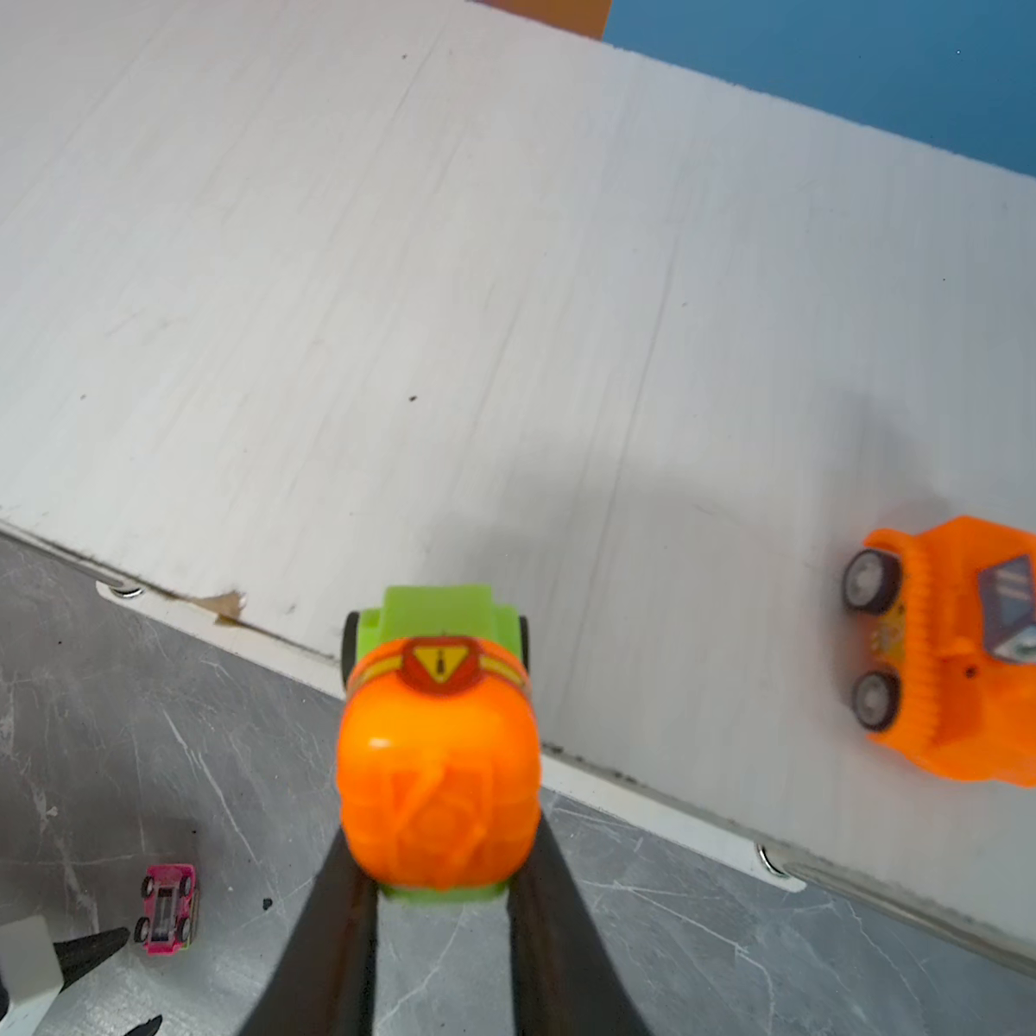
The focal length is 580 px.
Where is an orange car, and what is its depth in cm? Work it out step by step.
Pixel: (990, 613)
Endpoints: (917, 764), (1008, 527)
Apparent size = sqrt((1008 - 917)**2 + (764 - 527)**2) = 254 px
Real size ~ 4.5 cm
Depth = focal length * real size / apparent size = 580 * 4.5 / 254 = 10.3 cm
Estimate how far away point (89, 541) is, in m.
0.123
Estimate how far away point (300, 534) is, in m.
0.126
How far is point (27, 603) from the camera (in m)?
0.458
